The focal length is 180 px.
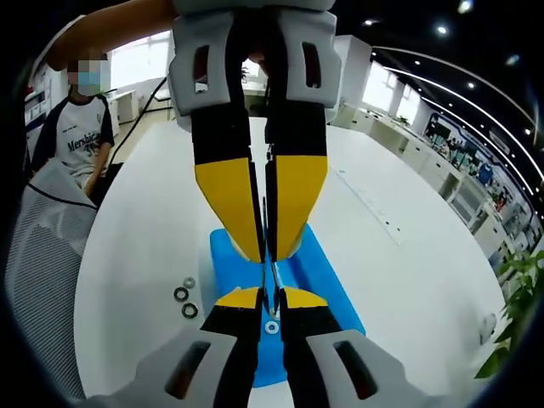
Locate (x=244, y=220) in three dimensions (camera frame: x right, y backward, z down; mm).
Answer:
(-12, -70, 5)

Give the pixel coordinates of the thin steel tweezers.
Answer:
(274, 272)

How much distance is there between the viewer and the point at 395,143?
2.398 m

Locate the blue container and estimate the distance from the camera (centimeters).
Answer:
(319,274), 19.6 centimeters

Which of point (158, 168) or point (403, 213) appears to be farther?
point (403, 213)

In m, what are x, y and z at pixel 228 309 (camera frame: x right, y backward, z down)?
(-0.022, -0.076, 0.050)

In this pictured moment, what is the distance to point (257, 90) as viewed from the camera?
186.0 centimetres

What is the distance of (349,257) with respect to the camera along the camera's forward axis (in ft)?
0.862

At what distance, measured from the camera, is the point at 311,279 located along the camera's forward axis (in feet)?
0.687

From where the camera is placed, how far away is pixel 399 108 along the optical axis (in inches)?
158.57

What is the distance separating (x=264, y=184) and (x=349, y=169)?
289 mm

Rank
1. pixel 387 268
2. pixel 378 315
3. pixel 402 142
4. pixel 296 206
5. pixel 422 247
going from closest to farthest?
pixel 296 206 → pixel 378 315 → pixel 387 268 → pixel 422 247 → pixel 402 142

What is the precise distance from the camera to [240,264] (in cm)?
22.0

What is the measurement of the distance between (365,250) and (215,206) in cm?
28.9

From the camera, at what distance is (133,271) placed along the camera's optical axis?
17.7cm

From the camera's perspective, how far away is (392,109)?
4.062 meters

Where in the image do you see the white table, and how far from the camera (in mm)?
(137, 256), 194 mm

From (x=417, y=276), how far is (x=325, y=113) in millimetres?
353

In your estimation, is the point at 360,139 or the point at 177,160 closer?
the point at 177,160

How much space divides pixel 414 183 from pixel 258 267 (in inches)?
28.17
